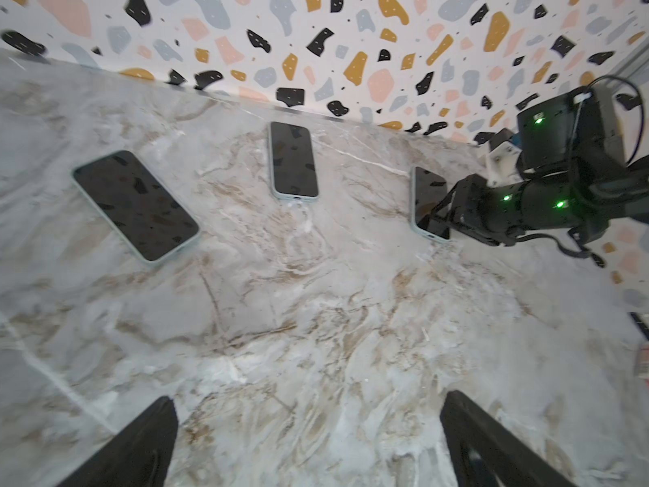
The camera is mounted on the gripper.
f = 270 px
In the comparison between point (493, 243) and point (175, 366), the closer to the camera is point (175, 366).
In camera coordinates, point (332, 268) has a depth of 14.6 in.
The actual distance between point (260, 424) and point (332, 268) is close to 7.5 in.
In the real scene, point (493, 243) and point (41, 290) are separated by 21.3 in, point to point.
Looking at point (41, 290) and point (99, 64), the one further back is point (99, 64).
